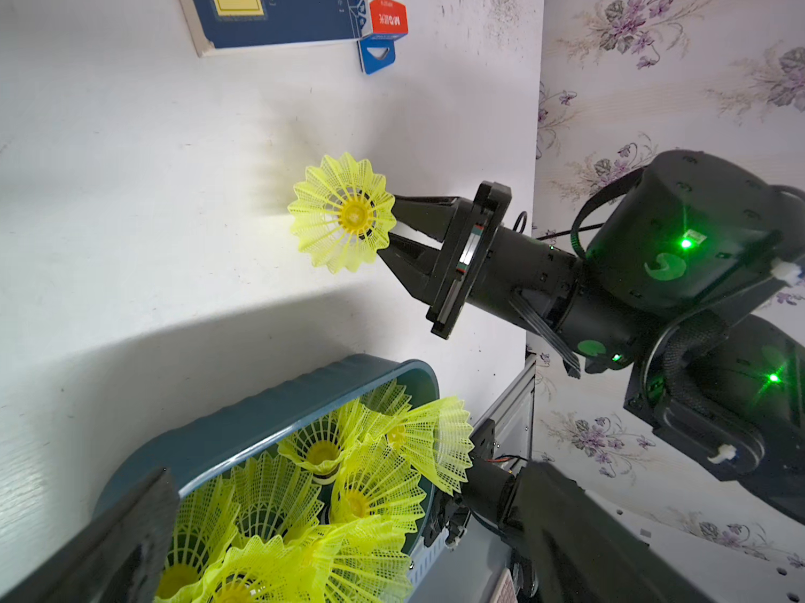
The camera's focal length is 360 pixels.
If we only count the gripper's forward direction, how far is the shuttlecock located at [340, 210] from the fingertips?
Options: 243 mm | 97 mm | 153 mm | 61 mm
=> 153 mm
Determine the lateral and vertical displacement of the end effector required to align it with the shuttlecock located at [340, 210] in the gripper's own frame.
Options: left by 8 mm / up by 23 mm | left by 8 mm / down by 23 mm
=> left by 8 mm / up by 23 mm
How far apart are the jaw tips and the blue book located at [248, 4]?
Options: 220 mm | 1265 mm | 395 mm | 706 mm
=> 220 mm
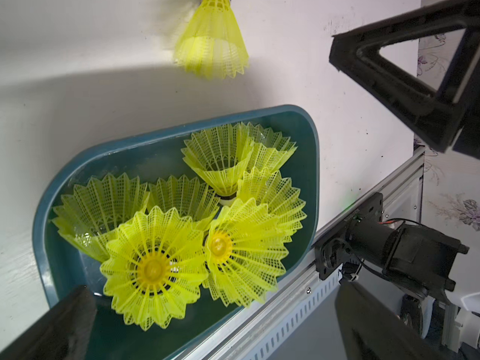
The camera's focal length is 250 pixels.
If we only count the gripper's forward direction, how far is the shuttlecock located at [211, 53] from the fingertips?
Options: 296 mm | 84 mm | 558 mm | 157 mm
=> 157 mm
Determine the lateral and vertical displacement of the end effector required to align it with the shuttlecock located at [211, 53] in the gripper's own frame.
Options: left by 6 mm / up by 61 mm | left by 6 mm / down by 61 mm
=> left by 6 mm / up by 61 mm
How far apart are the jaw tips and the dark teal storage box located at [126, 351]?
Options: 263 mm | 459 mm | 150 mm | 86 mm
=> 150 mm
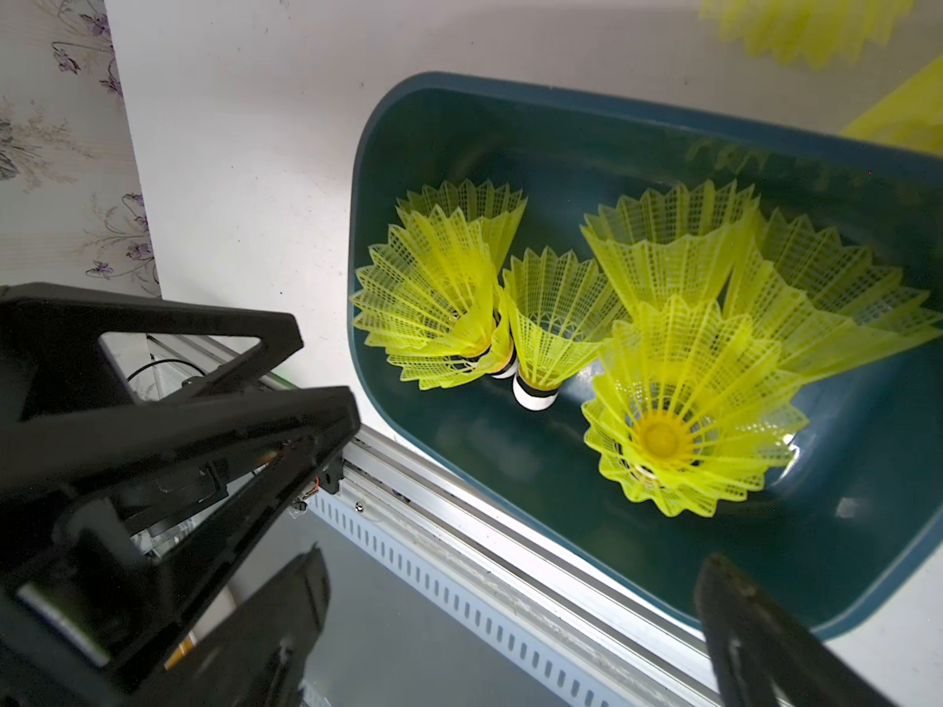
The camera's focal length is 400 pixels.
If we only count the gripper's forward direction, how far is the shuttlecock located at [542, 303] from the fingertips?
Options: 52 mm | 84 mm | 134 mm | 32 mm
=> 134 mm
Determine the lateral and vertical displacement of the end effector required to align it with the shuttlecock located at [542, 303] in the gripper's own frame.
Options: left by 21 mm / up by 16 mm | right by 21 mm / up by 16 mm
=> right by 21 mm / up by 16 mm
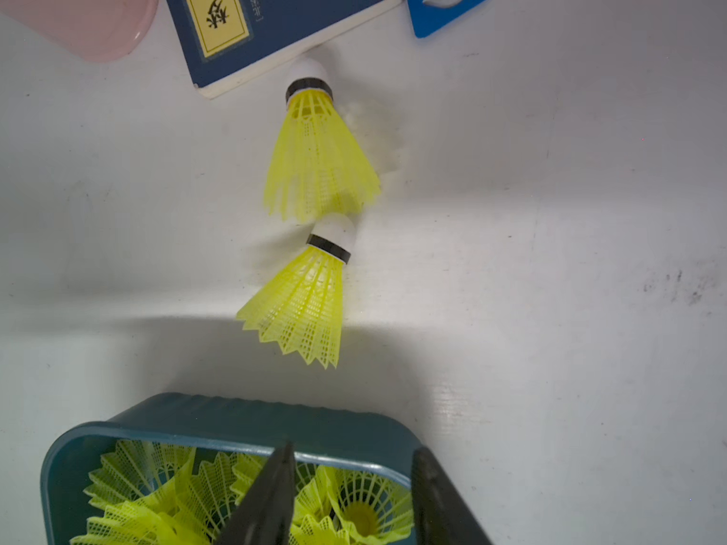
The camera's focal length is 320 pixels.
If we only count the gripper's forward direction, how far is the shuttlecock located at [322, 179] from the fingertips?
Options: 138 mm | 390 mm | 655 mm | 232 mm
=> 138 mm
Determine the lateral and vertical displacement of the end effector required to align it with the blue book located at [240, 36] in the gripper's own frame.
Options: right by 63 mm / up by 125 mm | right by 63 mm / down by 125 mm | left by 63 mm / down by 125 mm | left by 63 mm / up by 125 mm
=> left by 63 mm / up by 125 mm
